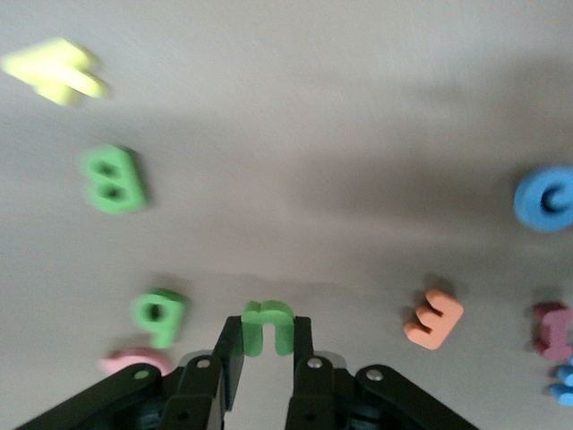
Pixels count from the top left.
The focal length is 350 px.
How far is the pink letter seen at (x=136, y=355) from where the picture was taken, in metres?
About 0.200 metres from the camera.

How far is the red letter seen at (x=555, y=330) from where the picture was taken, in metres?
About 0.191 metres from the camera.

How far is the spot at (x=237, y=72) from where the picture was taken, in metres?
About 0.165 metres from the camera.

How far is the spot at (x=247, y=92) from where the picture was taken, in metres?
About 0.167 metres from the camera.

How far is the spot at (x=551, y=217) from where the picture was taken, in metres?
About 0.175 metres from the camera.

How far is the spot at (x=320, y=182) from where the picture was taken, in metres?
About 0.179 metres from the camera.

